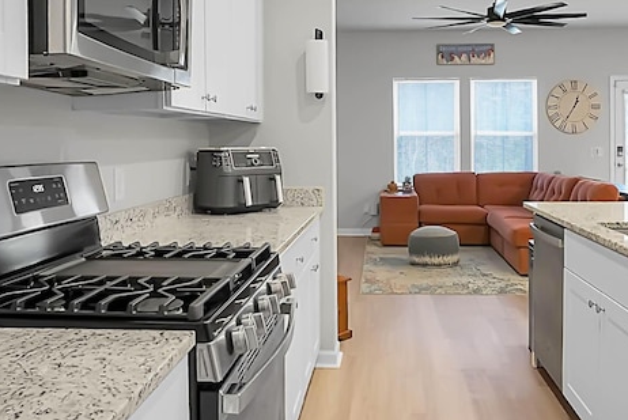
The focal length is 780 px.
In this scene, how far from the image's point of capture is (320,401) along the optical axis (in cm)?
363

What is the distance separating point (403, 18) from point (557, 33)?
87.5 inches

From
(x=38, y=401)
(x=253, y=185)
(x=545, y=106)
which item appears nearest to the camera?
(x=38, y=401)

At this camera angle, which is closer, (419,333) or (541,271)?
(541,271)

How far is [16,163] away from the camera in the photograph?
2092 millimetres

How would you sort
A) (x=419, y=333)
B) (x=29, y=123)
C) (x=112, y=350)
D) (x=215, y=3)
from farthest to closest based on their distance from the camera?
(x=419, y=333)
(x=215, y=3)
(x=29, y=123)
(x=112, y=350)

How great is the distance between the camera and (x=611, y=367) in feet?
8.48

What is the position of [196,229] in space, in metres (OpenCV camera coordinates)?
(-0.46, 0.08, 3.09)

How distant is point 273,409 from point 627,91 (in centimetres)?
919

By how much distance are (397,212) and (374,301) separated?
337 centimetres

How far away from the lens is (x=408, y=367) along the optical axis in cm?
418

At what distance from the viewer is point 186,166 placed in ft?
12.4

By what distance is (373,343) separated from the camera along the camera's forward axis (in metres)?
4.70

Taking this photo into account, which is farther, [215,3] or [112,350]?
[215,3]

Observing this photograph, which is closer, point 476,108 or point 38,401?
point 38,401

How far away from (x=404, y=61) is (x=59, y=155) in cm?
826

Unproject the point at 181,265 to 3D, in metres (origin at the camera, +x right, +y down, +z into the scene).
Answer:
(-0.35, 0.15, 2.09)

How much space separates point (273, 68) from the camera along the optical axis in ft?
13.4

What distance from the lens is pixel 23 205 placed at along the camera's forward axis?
1.91 meters

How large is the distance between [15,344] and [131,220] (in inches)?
63.7

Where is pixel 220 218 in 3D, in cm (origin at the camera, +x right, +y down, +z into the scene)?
(-42, 4, 353)

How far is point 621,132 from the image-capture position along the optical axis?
10.00 meters

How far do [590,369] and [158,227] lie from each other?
5.80 ft
